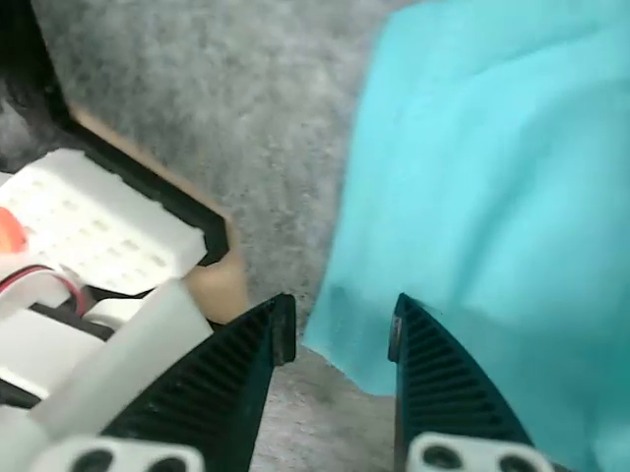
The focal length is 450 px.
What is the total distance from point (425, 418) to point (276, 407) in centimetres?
12.7

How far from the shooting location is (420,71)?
105 mm

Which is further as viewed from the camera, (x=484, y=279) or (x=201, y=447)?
(x=484, y=279)

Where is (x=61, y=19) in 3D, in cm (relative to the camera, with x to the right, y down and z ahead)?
(-6.7, -5.7, 12.0)

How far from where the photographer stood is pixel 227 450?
0.266 feet

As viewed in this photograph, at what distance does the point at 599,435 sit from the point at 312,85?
14.1 centimetres

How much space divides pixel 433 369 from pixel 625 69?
0.07 meters

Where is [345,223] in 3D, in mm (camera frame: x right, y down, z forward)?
(10, -2, 133)

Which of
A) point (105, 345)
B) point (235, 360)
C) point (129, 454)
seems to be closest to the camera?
point (129, 454)

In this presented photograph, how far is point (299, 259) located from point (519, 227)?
0.07 m

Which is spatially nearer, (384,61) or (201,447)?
(201,447)

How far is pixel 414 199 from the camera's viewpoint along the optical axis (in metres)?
0.12

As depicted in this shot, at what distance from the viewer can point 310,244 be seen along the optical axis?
144mm

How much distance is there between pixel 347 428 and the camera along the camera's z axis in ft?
0.62

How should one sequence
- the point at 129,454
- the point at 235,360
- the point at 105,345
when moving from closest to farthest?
the point at 129,454
the point at 235,360
the point at 105,345

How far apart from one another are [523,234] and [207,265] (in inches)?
4.05

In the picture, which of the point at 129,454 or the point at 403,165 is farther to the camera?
the point at 403,165

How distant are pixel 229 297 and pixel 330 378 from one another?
1.98 inches

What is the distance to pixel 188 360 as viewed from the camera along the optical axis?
0.324 feet

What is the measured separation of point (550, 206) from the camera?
11.2 centimetres

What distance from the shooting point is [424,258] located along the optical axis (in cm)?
13.1

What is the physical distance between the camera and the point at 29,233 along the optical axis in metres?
0.16

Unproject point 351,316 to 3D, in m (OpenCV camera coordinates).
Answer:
(0.014, 0.029, 0.151)
